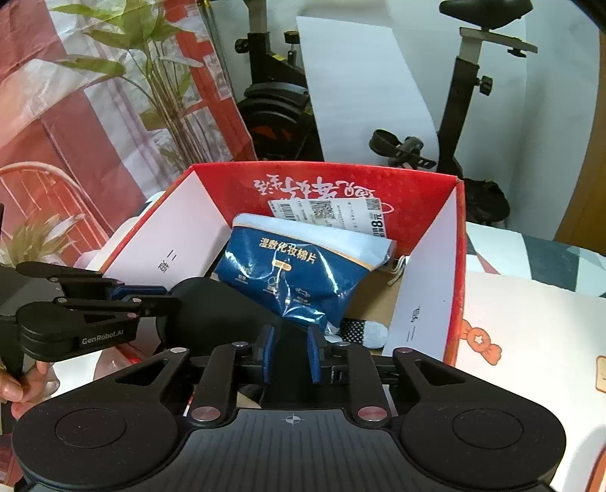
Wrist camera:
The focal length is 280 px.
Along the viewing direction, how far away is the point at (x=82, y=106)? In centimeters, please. Around 37.8cm.
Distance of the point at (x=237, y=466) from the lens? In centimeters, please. The depth is 4.5cm.
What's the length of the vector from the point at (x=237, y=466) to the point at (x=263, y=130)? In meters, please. Looks like 0.977m.
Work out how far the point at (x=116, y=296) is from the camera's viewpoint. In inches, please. 8.0in from the camera.
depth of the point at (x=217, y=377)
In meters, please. Roughly 0.078m from the viewpoint.
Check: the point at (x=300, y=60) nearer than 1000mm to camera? yes
